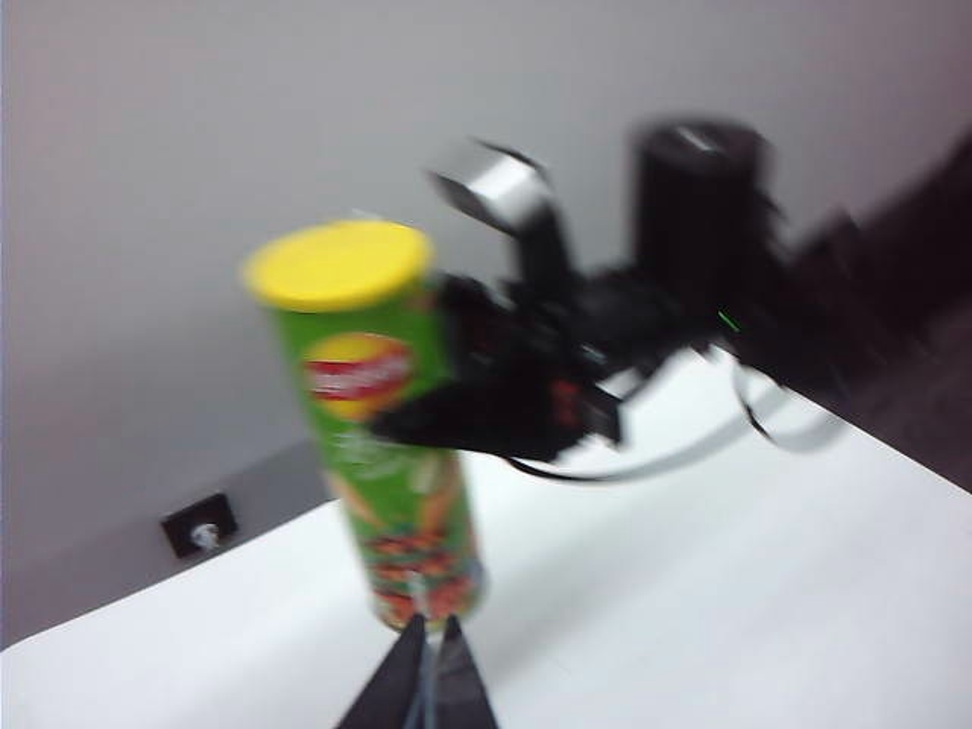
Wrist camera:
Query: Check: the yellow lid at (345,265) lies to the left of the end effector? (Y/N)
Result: Y
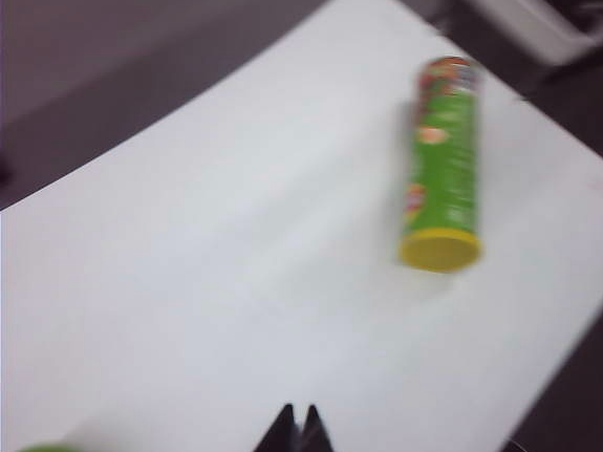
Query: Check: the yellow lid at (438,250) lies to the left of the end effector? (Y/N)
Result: N
